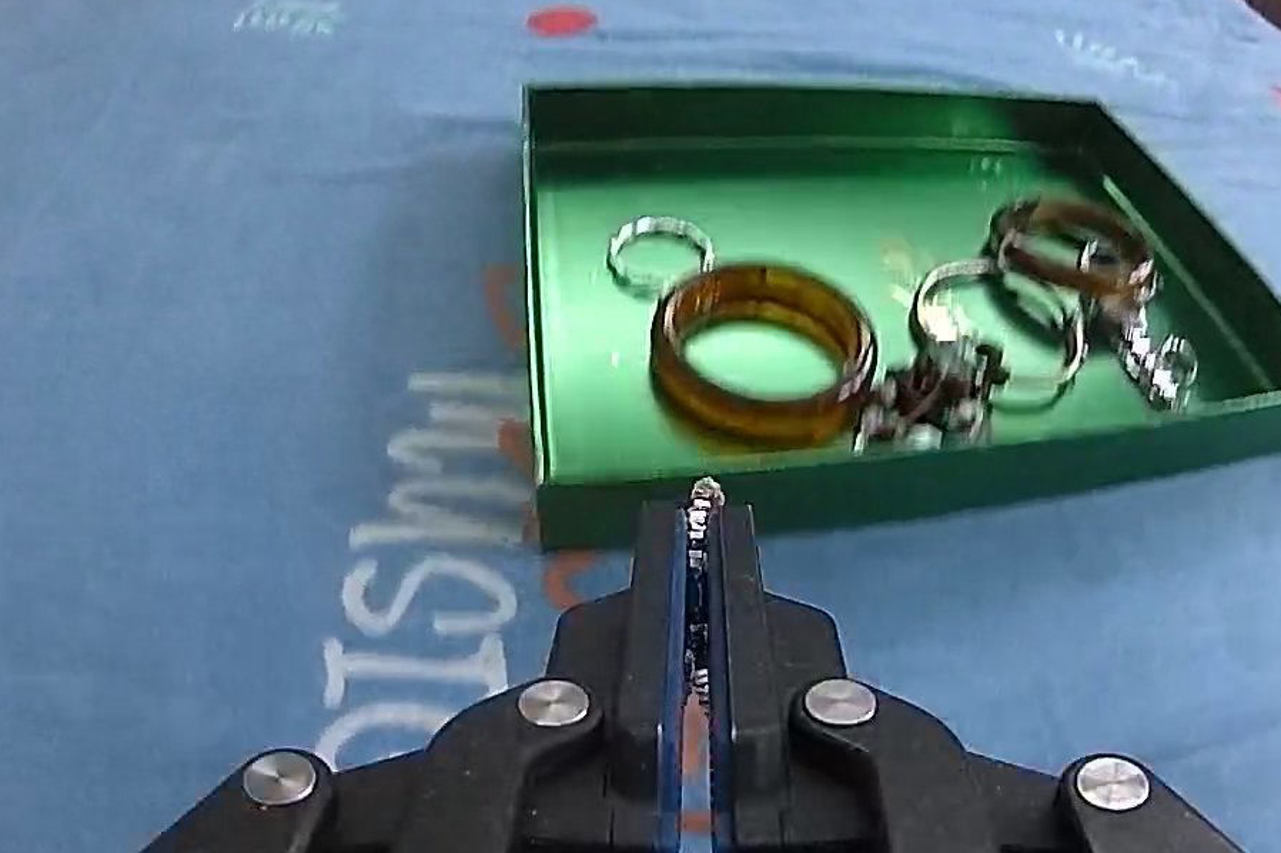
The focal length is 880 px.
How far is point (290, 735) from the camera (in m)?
0.187
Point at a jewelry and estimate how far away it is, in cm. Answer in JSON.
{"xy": [798, 300], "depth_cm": 31.5}
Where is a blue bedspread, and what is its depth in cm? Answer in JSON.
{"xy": [76, 442], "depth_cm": 24.6}
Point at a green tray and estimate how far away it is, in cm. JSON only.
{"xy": [853, 184], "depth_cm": 39.3}
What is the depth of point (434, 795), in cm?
6.4
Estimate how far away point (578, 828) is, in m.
0.066
